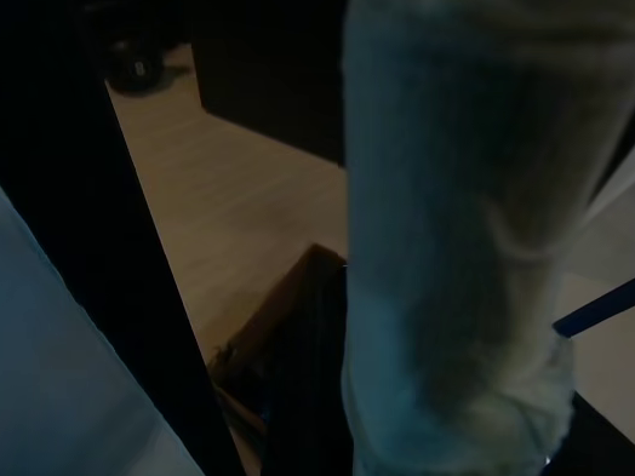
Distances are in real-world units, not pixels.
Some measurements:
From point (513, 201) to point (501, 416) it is 2.5in.
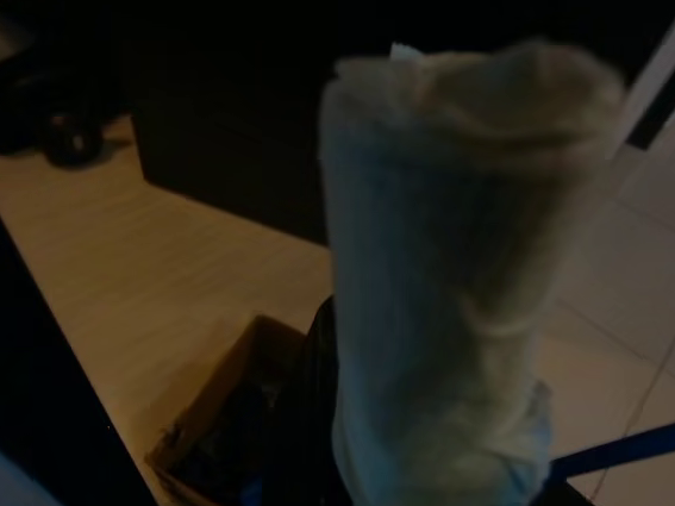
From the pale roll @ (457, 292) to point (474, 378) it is 0.8in.
